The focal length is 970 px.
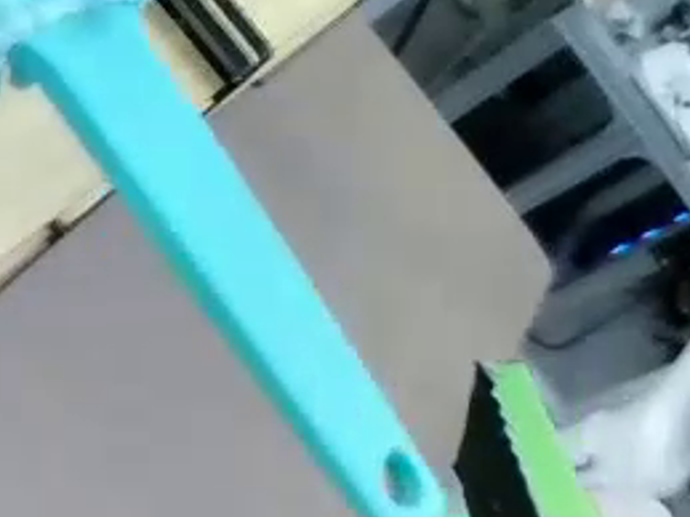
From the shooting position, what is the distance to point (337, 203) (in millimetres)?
957

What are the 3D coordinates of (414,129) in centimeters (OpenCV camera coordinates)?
(8.0, -14.4, 108.8)

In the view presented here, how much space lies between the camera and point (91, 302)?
2.391ft

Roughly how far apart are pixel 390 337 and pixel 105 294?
12.04 inches

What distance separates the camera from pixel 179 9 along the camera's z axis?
401 millimetres

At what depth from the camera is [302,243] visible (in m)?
0.902

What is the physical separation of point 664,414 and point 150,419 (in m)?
0.555

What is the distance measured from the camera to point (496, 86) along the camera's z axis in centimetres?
207.2

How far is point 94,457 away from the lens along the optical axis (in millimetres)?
682

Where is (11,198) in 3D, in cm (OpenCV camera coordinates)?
(-11.6, -2.0, 32.5)

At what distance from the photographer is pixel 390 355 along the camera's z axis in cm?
92.4

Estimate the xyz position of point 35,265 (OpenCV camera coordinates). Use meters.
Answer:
(-0.232, 0.007, 0.706)

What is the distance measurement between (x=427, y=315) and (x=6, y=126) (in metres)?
0.691

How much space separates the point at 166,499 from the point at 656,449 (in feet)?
1.775

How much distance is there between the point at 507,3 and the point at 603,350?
1.171 metres

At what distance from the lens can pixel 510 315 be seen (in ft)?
3.533

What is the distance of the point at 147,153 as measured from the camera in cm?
19.4

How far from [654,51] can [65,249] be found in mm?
1568
